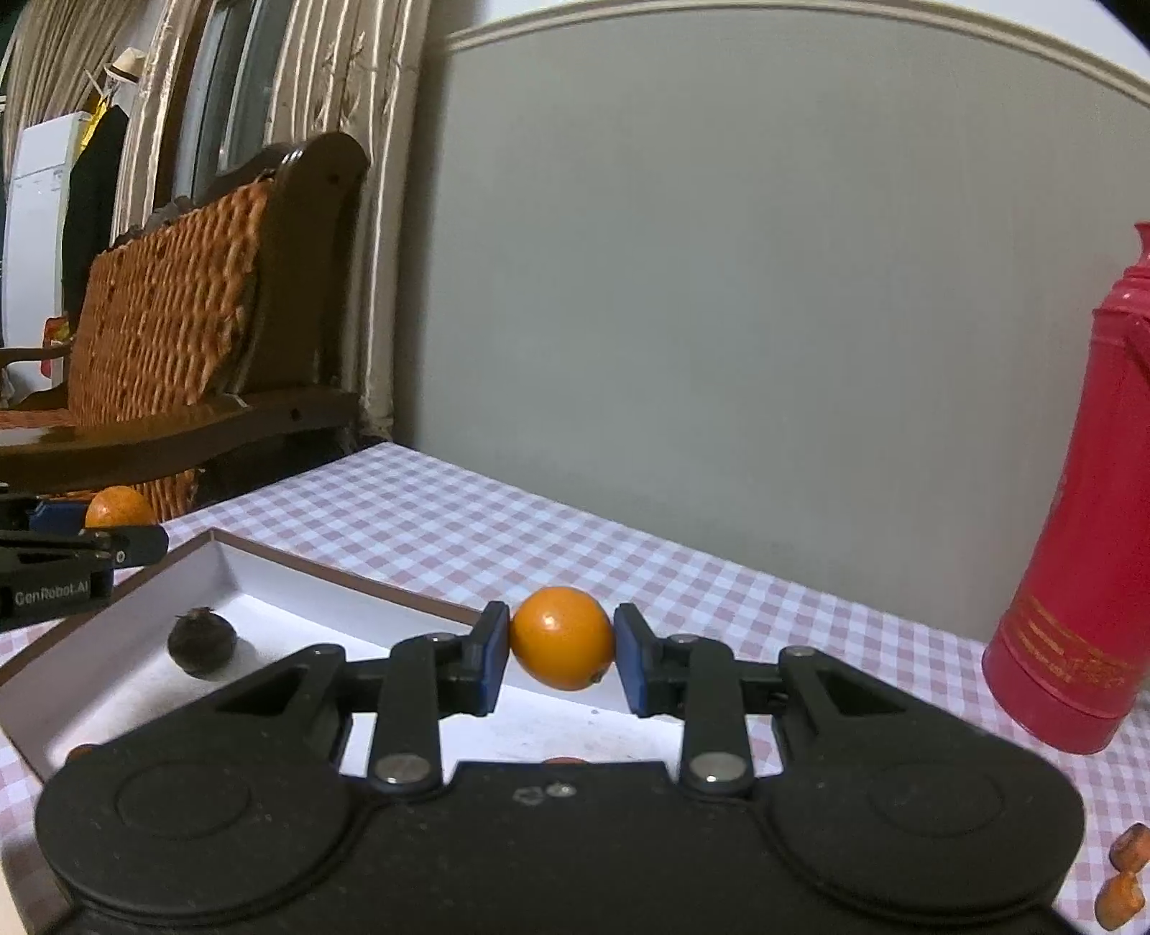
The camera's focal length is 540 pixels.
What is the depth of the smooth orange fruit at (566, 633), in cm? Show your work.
True size: about 2.7 cm
Endpoints: (533, 676), (594, 599)
Size in pixels = sqrt((594 - 533)^2 + (676 - 599)^2) = 98 px
Depth = focal length * true size / size in pixels = 540 * 2.7 / 98 = 14.9 cm
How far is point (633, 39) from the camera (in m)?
0.409
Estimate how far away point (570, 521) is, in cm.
50.5
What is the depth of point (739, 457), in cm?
47.7
